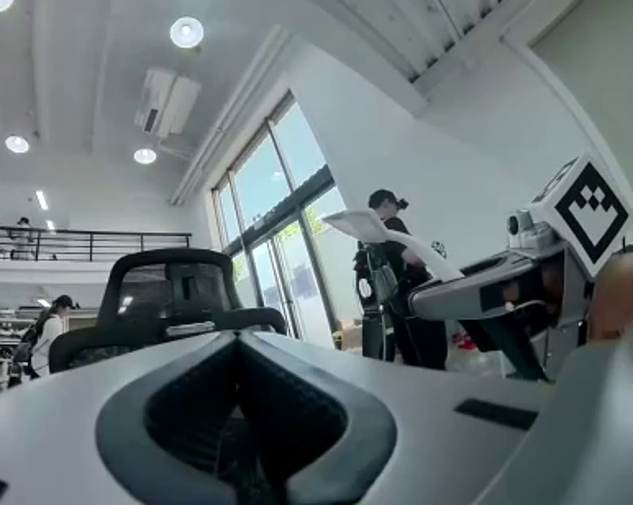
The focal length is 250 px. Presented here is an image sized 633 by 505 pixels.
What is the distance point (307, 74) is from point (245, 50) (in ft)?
4.131

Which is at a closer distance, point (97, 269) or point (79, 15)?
point (79, 15)

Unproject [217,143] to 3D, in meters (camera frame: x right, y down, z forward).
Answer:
(-1.819, -2.094, 4.149)

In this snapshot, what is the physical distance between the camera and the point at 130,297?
1.297 ft

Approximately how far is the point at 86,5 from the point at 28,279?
4889mm

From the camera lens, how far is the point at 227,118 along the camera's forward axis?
12.194 ft

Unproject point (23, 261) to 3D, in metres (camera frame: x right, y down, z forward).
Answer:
(-5.130, 0.440, 2.487)

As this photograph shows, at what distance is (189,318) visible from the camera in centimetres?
40.4

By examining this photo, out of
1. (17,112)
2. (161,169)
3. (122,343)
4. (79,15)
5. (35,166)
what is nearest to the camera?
(122,343)

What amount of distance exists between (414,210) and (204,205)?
441.7cm

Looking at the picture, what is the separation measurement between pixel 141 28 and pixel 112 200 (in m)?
3.699

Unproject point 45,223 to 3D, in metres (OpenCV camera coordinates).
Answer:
(-5.303, -0.362, 2.993)

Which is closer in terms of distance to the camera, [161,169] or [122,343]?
[122,343]

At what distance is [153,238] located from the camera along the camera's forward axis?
476.7 cm

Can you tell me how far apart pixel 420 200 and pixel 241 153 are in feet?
11.753

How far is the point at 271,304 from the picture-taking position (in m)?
4.447

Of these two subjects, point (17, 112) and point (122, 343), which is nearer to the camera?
point (122, 343)

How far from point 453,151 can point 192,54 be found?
155.61 inches

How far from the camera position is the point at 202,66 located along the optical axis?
311.7 centimetres

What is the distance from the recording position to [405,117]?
2.357 metres

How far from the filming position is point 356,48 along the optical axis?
54.84 inches

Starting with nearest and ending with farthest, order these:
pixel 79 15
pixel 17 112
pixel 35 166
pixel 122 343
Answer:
pixel 122 343 < pixel 79 15 < pixel 17 112 < pixel 35 166

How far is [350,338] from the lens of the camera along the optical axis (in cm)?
281.7
